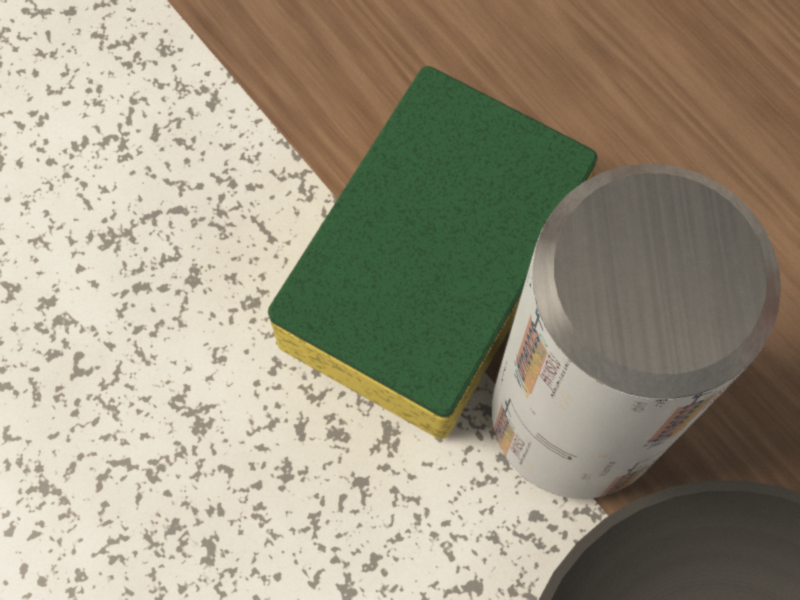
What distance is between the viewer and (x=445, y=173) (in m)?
0.388

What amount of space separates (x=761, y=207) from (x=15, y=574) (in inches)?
10.24

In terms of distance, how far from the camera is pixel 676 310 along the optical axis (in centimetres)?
27.1

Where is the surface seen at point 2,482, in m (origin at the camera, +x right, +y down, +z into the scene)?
(-0.121, 0.055, 0.395)

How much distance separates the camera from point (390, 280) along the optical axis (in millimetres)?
377

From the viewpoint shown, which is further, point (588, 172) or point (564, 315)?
point (588, 172)

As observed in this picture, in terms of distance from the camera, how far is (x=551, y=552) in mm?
389

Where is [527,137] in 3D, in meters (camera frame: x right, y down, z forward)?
(0.038, -0.049, 0.391)

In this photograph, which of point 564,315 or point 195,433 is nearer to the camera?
point 564,315

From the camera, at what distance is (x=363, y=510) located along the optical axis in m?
0.393

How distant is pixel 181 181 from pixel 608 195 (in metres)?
0.188

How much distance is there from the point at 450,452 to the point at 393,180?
8.5 centimetres

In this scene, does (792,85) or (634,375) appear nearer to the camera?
(634,375)

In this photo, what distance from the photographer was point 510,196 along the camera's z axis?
38.5cm

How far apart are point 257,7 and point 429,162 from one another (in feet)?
0.329

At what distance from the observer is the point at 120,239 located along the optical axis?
42.0cm

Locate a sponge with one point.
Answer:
(428, 251)

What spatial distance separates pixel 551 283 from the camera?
274 millimetres
